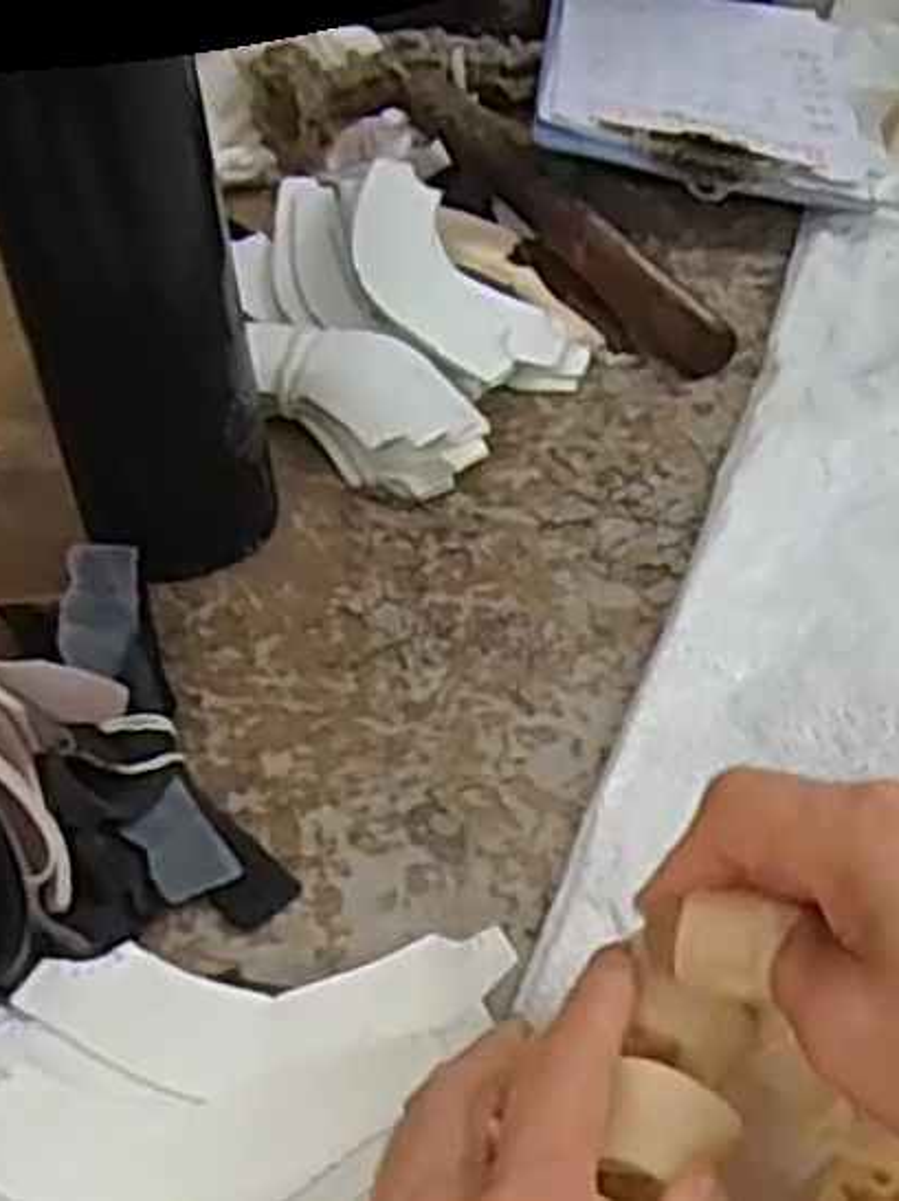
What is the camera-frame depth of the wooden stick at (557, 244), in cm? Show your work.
Edge pixels: (402, 78), (721, 369)
Real size across the line of sight: about 18.0 cm
Apparent size = sqrt((721 - 402)^2 + (369 - 78)^2) = 432 px
Focal length: about 1470 px
Distance = focal length * real size / apparent size = 1470 * 18.0 / 432 = 61.2 cm
